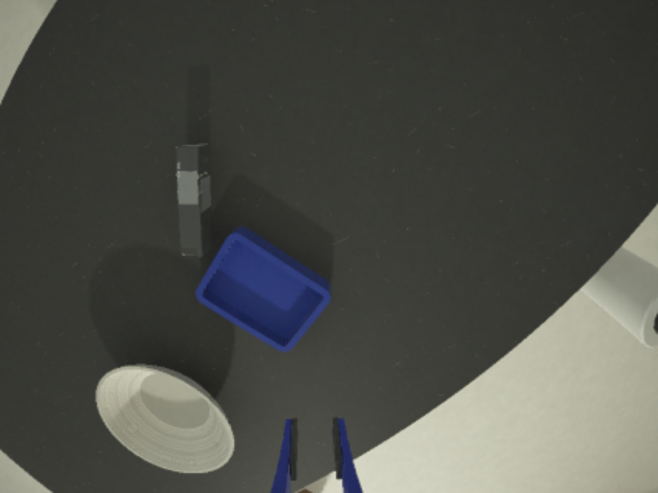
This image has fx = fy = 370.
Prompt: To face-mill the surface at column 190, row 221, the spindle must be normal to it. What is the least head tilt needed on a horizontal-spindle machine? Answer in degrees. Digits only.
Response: 90

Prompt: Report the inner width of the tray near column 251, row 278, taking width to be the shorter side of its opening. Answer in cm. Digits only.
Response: 6.3

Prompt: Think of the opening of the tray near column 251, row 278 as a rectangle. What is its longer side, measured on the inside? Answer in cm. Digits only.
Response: 8.8

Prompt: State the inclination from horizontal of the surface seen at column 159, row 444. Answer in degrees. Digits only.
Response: 49

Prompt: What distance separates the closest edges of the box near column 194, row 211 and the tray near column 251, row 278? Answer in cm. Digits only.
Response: 0.9

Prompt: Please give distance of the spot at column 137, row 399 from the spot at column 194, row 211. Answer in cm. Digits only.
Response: 25.0

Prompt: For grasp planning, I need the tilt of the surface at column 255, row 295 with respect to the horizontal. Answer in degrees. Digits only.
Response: 0

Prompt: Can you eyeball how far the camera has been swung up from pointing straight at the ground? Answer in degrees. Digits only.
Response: 19

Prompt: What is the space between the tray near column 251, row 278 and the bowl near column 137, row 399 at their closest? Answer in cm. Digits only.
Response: 7.3

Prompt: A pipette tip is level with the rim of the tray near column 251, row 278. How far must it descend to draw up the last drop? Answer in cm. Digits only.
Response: 1.4

